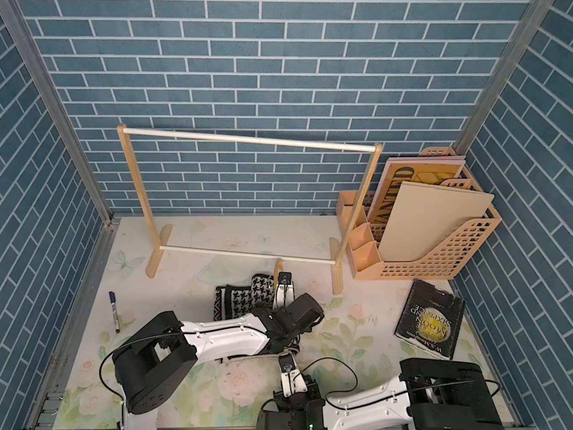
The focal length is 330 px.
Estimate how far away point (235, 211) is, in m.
1.246
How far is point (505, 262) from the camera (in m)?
0.870
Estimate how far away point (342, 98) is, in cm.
93.2
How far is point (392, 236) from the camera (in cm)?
96.1
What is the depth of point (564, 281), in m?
0.711
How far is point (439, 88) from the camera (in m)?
0.912
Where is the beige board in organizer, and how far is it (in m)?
(425, 212), 0.928 m
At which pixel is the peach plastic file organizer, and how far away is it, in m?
(426, 223), 0.954 m
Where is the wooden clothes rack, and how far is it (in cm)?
(161, 240), 112.0 cm
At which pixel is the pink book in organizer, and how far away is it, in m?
(397, 170), 0.969 m
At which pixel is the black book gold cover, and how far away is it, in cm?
(430, 317), 95.7 cm
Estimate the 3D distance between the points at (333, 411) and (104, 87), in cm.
95.6
